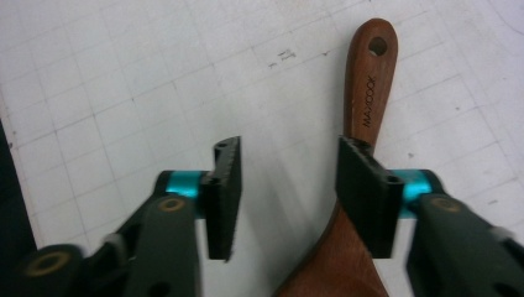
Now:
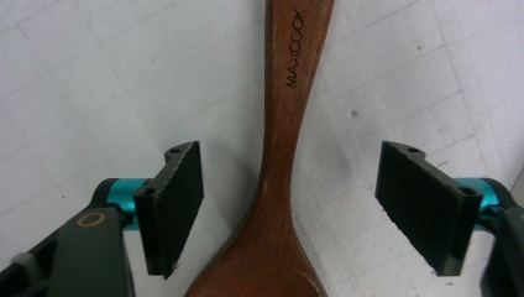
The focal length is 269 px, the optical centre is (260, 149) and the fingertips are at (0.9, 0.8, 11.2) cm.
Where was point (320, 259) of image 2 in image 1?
[389, 288]
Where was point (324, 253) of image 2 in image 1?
[392, 282]
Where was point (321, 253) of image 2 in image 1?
[389, 281]
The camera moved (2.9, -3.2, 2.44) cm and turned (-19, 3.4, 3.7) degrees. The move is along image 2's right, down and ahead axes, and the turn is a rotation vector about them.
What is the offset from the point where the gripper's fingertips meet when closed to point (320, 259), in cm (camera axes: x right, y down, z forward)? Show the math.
In image 1: (389, 288)
Lens distortion: small
With the camera's turn undone = (389, 288) rotated by (19, -3.4, -3.7) degrees = (363, 180)
Parallax in y = 180 - 259 = -79 px
Pixels from centre = 180 - 149 = 31 px
Depth = (focal length · move down - pixels from centre · move ahead) / parallax = (269 · (-3.2) - 31 · 2.44) / (-79) = (-860.8 - 75.64) / (-79) = -936.44 / (-79) = 11.9 cm
Right of the camera = (x - centre x) · depth / focal length = (320 - 260) · 11.9 / 269 = 2.7 cm
Down from the camera = (y - centre y) · depth / focal length = (259 - 149) · 11.9 / 269 = 4.9 cm
Offset = (right, down, depth) - fingertips = (2.7, 4.9, 11.9) - (0.9, 0.8, 11.2) = (1.8, 4.1, 0.7) cm
Would closing now pinch that exact spot? no
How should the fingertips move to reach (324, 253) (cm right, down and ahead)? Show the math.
In image 1: (392, 282)
Lens distortion: small
With the camera's turn undone = (392, 282) rotated by (19, -3.4, -3.7) degrees = (366, 175)
Parallax in y = 175 - 253 = -78 px
Pixels from centre = 175 - 149 = 26 px
Depth = (focal length · move down - pixels from centre · move ahead) / parallax = (269 · (-3.2) - 26 · 2.44) / (-78) = (-860.8 - 63.44) / (-78) = -924.24 / (-78) = 11.8 cm
Right of the camera = (x - centre x) · depth / focal length = (324 - 260) · 11.8 / 269 = 2.8 cm
Down from the camera = (y - centre y) · depth / focal length = (253 - 149) · 11.8 / 269 = 4.6 cm
Offset = (right, down, depth) - fingertips = (2.8, 4.6, 11.8) - (0.9, 0.8, 11.2) = (1.9, 3.8, 0.6) cm
Would closing now pinch that exact spot? no
